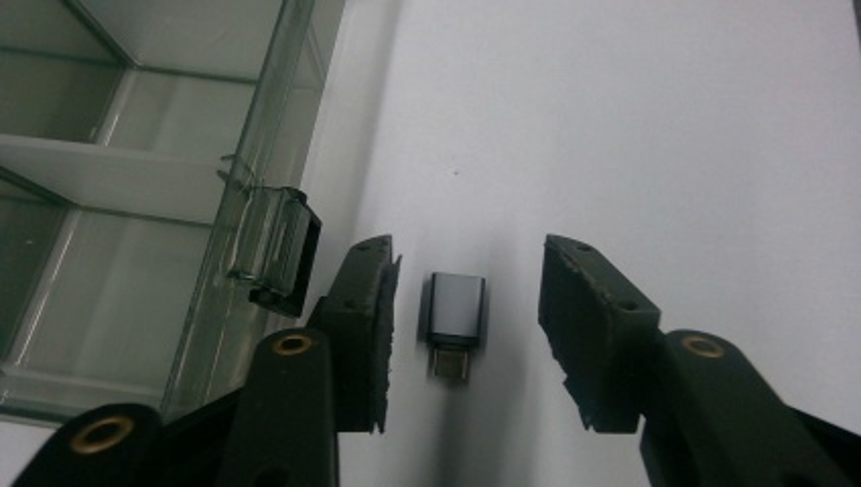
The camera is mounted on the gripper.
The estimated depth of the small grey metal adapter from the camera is 0.12 m.
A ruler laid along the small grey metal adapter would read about 0.03 m.
